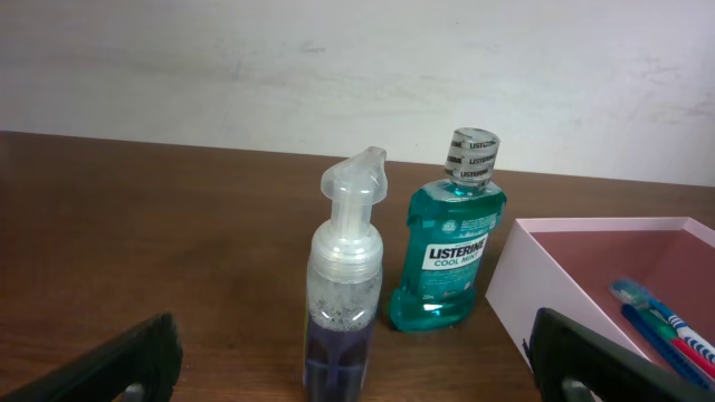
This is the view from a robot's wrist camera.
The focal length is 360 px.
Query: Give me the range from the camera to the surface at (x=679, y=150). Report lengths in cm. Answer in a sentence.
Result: From the lens, the surface at (x=679, y=150) is about 63.7cm away.
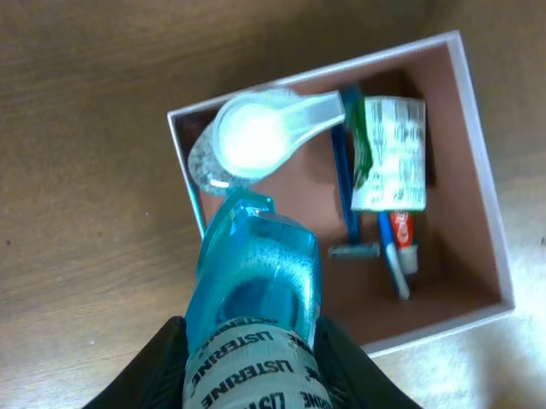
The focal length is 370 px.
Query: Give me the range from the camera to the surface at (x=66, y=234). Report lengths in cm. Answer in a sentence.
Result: From the lens, the surface at (x=66, y=234) is about 32.1cm away.
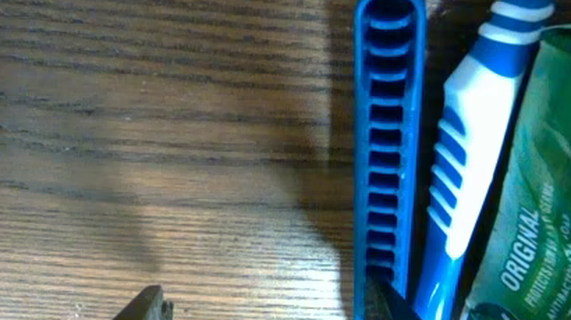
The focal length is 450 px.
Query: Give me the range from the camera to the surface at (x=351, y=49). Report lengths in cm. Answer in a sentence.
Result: From the lens, the surface at (x=351, y=49) is about 8.3cm away.
